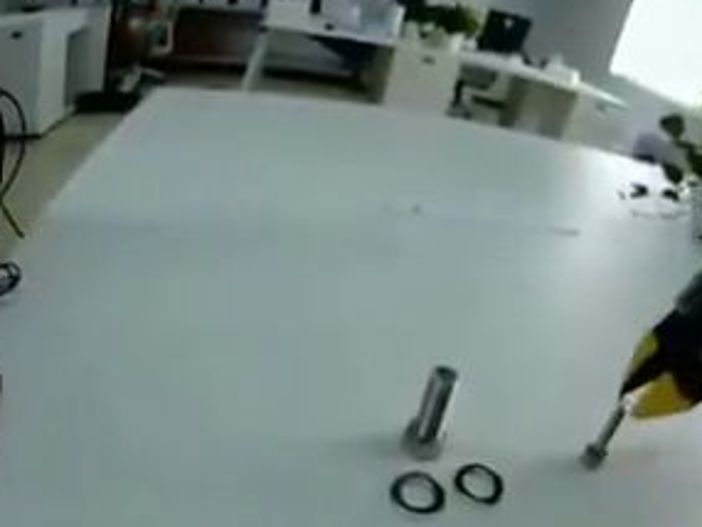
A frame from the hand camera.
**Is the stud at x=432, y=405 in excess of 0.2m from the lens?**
Yes.

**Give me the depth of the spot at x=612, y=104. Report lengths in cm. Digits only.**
327.1

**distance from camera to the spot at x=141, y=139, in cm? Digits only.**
81.6

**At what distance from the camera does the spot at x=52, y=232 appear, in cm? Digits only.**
53.2

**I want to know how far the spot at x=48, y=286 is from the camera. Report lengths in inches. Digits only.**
17.6

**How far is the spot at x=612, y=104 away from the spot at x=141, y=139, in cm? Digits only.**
340.7

